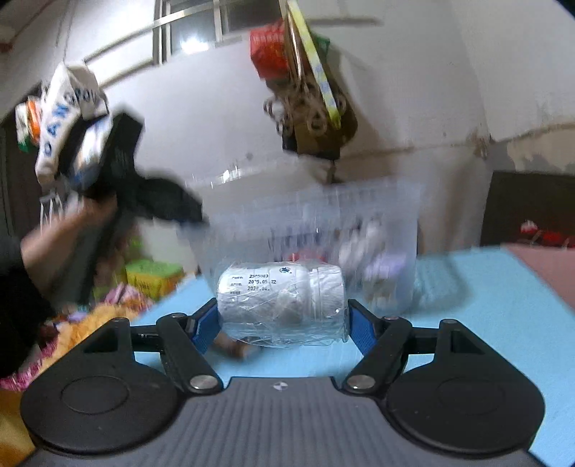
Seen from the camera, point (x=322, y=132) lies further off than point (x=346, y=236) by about 0.597 m.
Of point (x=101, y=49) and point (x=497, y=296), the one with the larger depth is point (x=101, y=49).
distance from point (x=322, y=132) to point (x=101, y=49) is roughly 1.472 m
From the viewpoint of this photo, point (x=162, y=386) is 0.050 m away.
